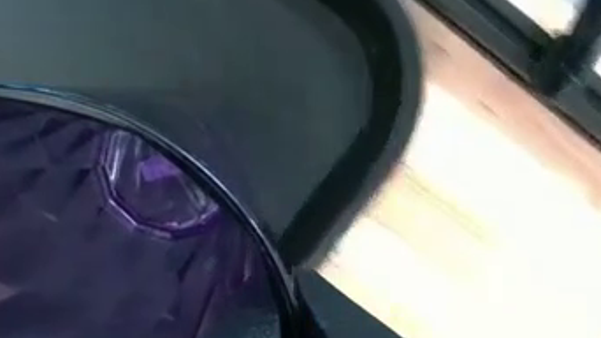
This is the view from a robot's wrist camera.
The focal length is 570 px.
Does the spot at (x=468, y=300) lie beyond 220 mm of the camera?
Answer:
yes
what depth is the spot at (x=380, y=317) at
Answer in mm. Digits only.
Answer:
309
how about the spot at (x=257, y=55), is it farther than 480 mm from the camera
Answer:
no
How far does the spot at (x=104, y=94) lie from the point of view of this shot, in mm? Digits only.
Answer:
276
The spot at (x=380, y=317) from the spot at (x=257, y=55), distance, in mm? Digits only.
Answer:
152
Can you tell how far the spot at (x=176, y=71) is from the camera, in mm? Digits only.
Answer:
280
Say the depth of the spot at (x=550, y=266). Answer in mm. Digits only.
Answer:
316
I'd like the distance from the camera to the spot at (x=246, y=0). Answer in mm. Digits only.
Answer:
282
